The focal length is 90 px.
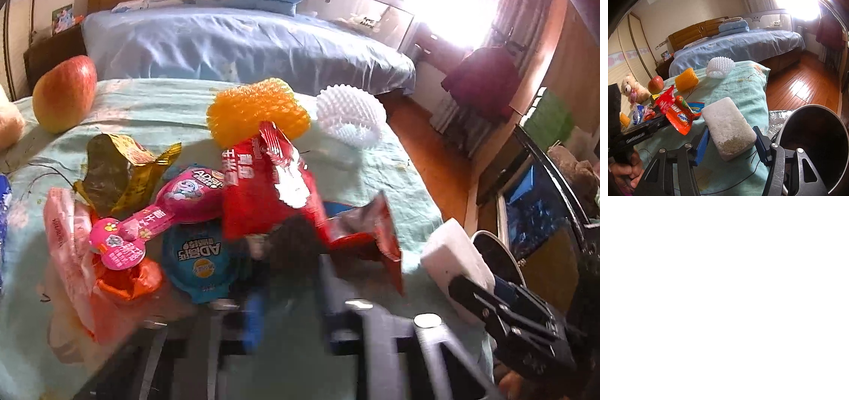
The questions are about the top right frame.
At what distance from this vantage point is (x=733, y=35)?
43.46 inches

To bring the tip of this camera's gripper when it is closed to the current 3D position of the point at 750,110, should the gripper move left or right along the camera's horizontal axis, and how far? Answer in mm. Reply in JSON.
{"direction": "right", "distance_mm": 32}

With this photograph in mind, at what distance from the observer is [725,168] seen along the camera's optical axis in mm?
100

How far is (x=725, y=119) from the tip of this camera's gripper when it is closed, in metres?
0.027

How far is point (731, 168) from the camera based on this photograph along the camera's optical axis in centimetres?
9.7

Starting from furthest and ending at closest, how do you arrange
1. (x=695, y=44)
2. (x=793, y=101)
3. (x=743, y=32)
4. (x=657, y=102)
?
(x=695, y=44) > (x=743, y=32) > (x=793, y=101) > (x=657, y=102)

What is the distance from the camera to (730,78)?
0.249m

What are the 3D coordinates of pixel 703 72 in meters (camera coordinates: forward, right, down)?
(0.328, -0.103, -0.117)

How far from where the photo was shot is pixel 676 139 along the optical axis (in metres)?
0.152

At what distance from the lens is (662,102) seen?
15.7 centimetres

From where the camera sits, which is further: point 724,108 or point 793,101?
point 793,101

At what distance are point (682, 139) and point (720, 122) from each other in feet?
0.325

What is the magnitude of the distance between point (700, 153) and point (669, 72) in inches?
26.16

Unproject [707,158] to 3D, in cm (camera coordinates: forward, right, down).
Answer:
(11.7, -3.4, 8.1)

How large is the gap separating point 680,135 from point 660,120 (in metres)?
0.051

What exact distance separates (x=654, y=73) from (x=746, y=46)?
78.91 inches

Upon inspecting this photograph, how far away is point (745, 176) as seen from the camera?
8.6 cm

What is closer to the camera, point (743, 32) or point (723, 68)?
point (723, 68)

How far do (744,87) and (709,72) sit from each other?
0.111m

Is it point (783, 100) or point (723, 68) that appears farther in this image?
point (783, 100)

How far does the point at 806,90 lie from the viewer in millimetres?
740

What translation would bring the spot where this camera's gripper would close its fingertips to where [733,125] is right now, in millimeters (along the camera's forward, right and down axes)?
(-26, 3, -12)

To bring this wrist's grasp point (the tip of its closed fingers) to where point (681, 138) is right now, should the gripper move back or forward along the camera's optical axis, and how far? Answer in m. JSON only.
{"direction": "forward", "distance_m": 0.022}

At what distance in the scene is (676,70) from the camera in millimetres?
456

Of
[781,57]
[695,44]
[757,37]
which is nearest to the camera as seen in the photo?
[757,37]

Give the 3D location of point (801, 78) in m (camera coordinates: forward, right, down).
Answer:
(0.876, 0.893, -0.312)

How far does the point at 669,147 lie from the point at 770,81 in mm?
1030
